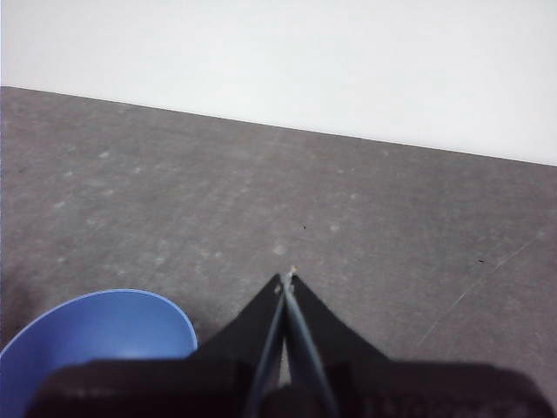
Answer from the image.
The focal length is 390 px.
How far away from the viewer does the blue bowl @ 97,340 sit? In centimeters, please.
It's 35.7 centimetres away.

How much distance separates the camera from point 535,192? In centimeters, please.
About 62.3 centimetres.

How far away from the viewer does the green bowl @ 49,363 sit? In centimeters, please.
This image doesn't seem to have a green bowl in it.

